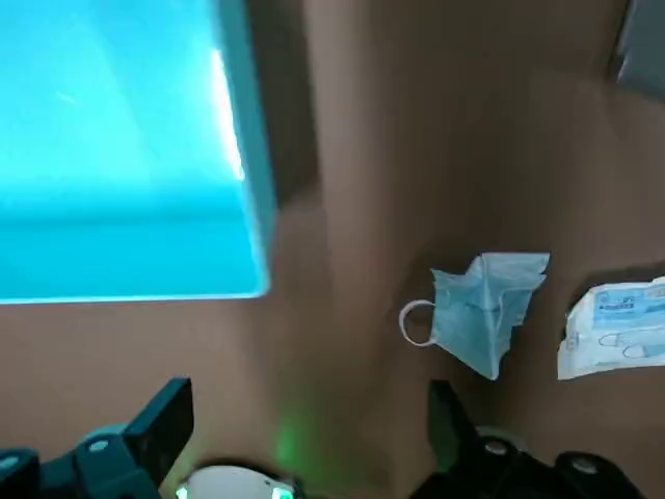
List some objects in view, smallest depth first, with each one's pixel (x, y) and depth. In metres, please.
1. blue plastic bin: [134, 157]; 0.327 m
2. blue face mask: [477, 311]; 0.368 m
3. white plastic packet: [612, 326]; 0.398 m

